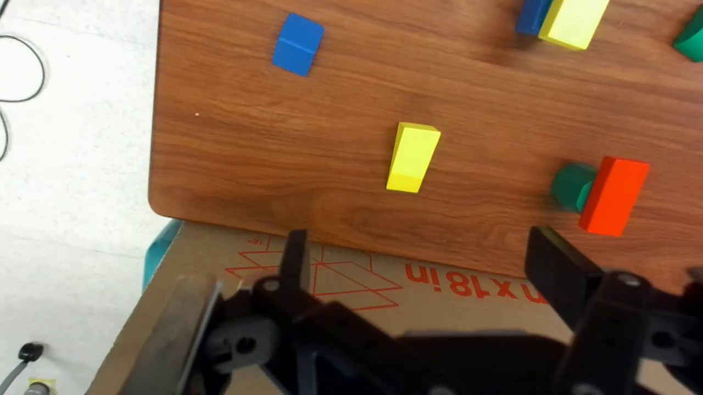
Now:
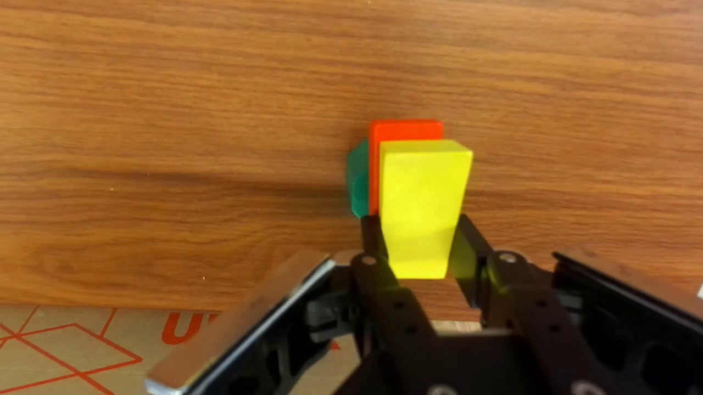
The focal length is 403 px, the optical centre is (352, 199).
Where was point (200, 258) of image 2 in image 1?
[447, 226]
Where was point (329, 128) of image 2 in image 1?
[550, 155]
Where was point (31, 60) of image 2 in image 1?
[399, 98]
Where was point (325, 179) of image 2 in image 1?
[539, 185]
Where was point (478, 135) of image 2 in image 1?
hidden
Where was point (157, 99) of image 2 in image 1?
[459, 128]
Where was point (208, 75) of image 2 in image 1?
[492, 118]
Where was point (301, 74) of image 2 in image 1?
[543, 123]
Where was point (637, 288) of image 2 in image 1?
on the gripper
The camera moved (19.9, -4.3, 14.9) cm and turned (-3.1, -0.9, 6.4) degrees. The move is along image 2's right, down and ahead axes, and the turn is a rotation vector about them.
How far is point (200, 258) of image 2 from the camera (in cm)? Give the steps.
Same point in image 1: (447, 226)
Lens distortion: small
With the camera's turn undone = (447, 226) rotated by (3.1, 0.9, -6.4) degrees = (455, 193)
Disparity in x = 455 - 200 = 255 px
Pixels from centre = 455 - 352 = 103 px
Depth = (focal length * move right - pixels from centre * move ahead) / disparity = (403 * 19.9 - 103 * 14.9) / 255 = (8019.7 - 1534.7) / 255 = 6485 / 255 = 25.4 cm
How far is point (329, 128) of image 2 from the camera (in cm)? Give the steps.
Same point in image 1: (550, 155)
Lens distortion: small
With the camera's turn undone = (550, 155) rotated by (3.1, 0.9, -6.4) degrees = (552, 110)
Disparity in x = 552 - 329 = 223 px
Pixels from centre = 552 - 352 = 200 px
Depth = (focal length * move right - pixels from centre * move ahead) / disparity = (403 * 19.9 - 200 * 14.9) / 223 = (8019.7 - 2980) / 223 = 5039.7 / 223 = 22.6 cm
